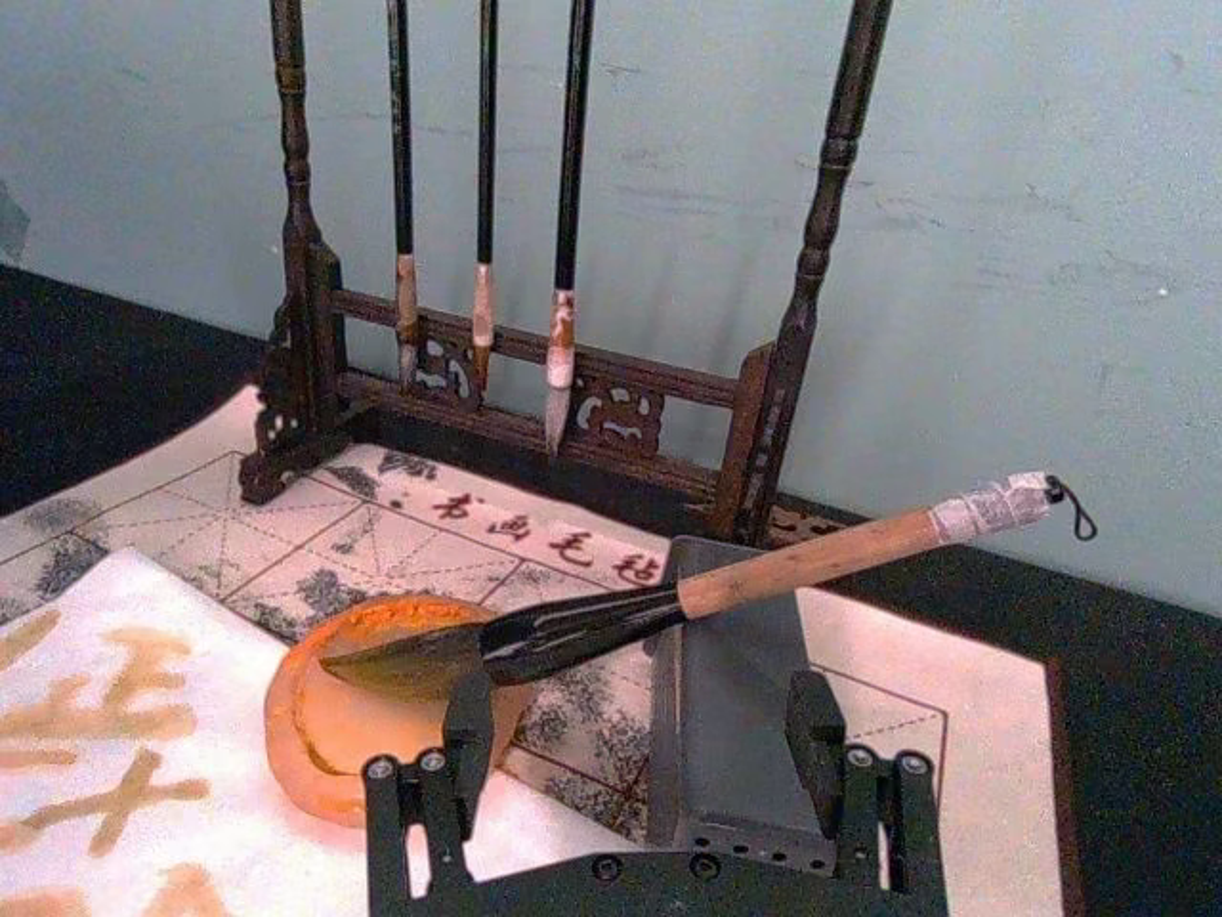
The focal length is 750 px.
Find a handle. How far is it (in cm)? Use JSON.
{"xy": [1012, 505], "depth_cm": 21.1}
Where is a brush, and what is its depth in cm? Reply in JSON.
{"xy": [527, 644], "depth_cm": 27.8}
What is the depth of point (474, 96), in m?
0.443
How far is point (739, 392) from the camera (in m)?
0.318
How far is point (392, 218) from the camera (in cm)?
50.5
